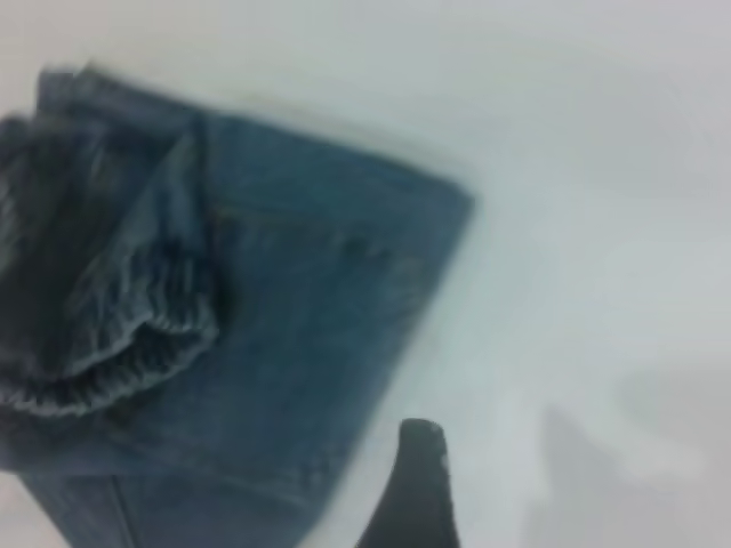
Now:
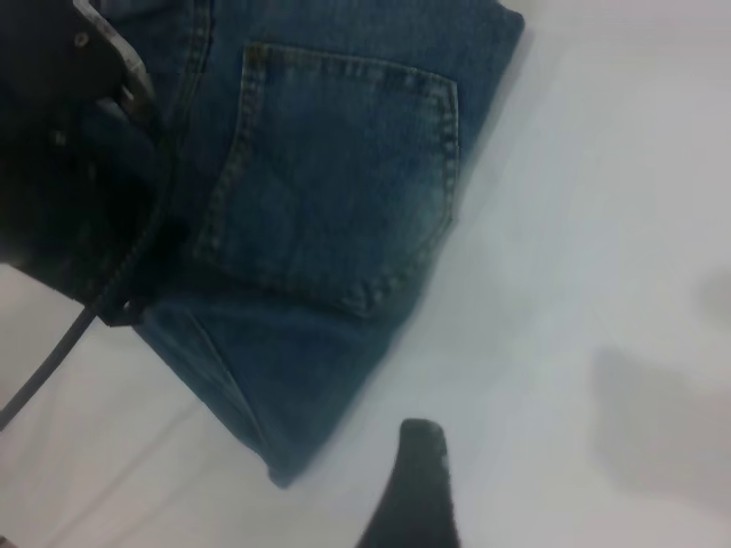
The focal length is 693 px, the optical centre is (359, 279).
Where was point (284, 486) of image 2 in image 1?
out of view
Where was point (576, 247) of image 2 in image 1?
[508, 419]
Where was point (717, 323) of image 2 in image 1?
[657, 503]
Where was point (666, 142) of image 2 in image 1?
[589, 312]
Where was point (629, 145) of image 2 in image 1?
[553, 315]
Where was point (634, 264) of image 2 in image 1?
[568, 439]
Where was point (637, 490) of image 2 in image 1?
out of view
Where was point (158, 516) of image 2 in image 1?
out of view
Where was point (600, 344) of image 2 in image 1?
[539, 527]
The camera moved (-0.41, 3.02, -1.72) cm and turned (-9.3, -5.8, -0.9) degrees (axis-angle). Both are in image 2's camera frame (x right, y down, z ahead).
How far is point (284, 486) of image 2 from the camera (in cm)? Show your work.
In image 1: out of view, so can't triangulate
Depth ≈ 39.2 cm
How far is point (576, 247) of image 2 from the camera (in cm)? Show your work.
In image 1: (508, 419)
Lens distortion: small
Corrected for the turn = (508, 419) rotated by (9.3, 5.8, 0.9) degrees = (578, 310)
Parallax in y = 310 - 247 = 63 px
Pixels from centre = 310 - 279 = 31 px
Depth = (focal length · move down - pixels from centre · move ahead) / parallax = (693 · 3.02 - 31 · (-1.72)) / 63 = (2092.86 - (-53.32)) / 63 = 2146.18 / 63 = 34.1 cm
